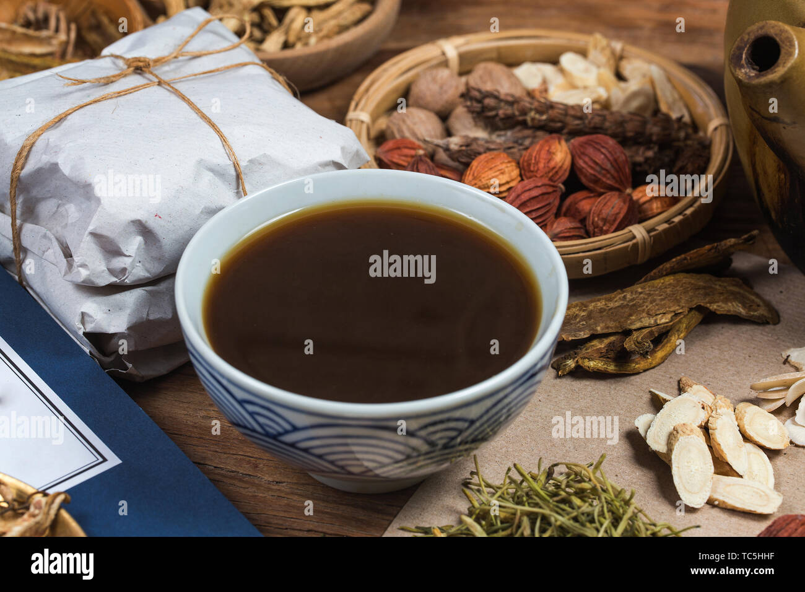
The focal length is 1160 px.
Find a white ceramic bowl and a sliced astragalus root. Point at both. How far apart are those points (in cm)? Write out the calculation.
White ceramic bowl: at (369, 427), depth: about 31.0 cm
Sliced astragalus root: at (691, 465), depth: about 36.2 cm
Offset in the image plane: about 10.1 cm
Depth offset = 36.2 - 31.0 = 5.2 cm
Straight-line distance = sqrt(offset in the image plane^2 + depth offset^2) = sqrt(10.1^2 + 5.2^2) = 11.4 cm
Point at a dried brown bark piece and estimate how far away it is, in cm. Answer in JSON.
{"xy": [664, 305], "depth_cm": 41.3}
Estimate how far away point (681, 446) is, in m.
0.364
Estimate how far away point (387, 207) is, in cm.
39.1
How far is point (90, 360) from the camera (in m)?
0.394
